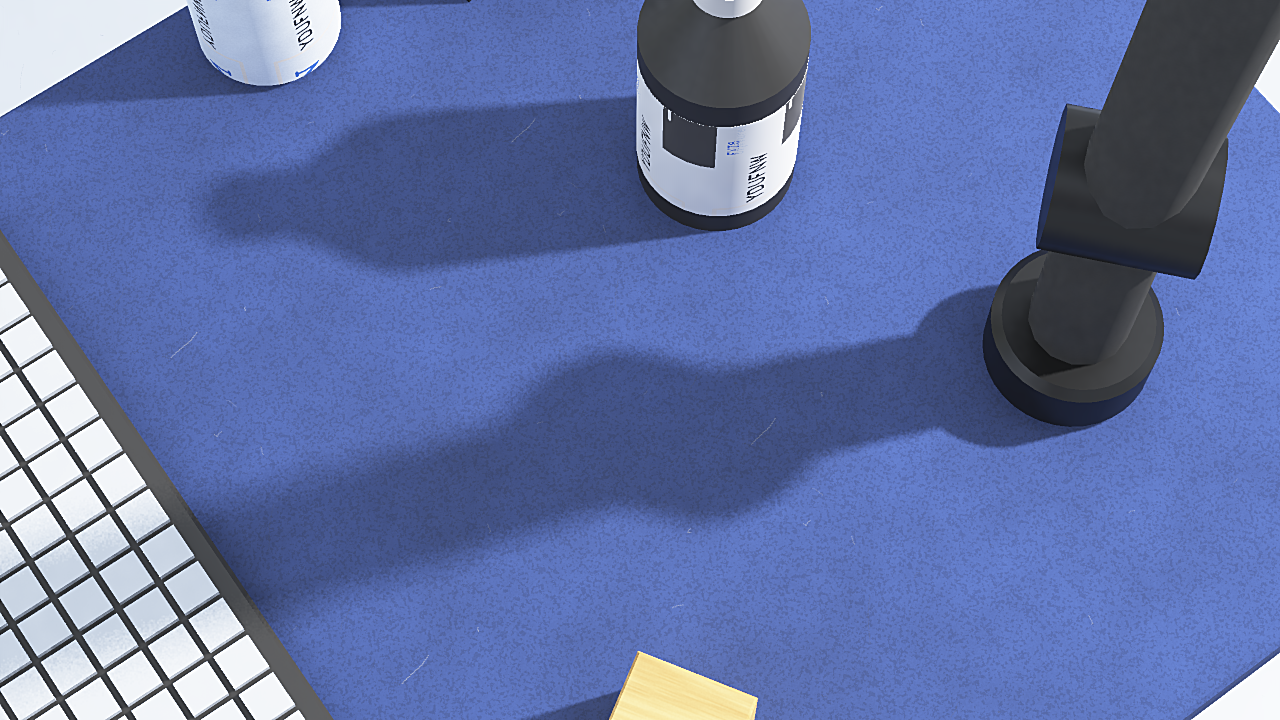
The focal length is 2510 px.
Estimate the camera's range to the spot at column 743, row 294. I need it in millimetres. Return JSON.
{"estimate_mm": 1080}
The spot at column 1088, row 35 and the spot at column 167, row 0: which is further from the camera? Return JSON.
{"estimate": "spot at column 167, row 0"}
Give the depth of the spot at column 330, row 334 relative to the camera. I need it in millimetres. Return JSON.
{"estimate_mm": 1072}
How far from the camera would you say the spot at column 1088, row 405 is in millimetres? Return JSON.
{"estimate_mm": 1031}
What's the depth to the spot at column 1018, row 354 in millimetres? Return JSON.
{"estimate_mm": 1031}
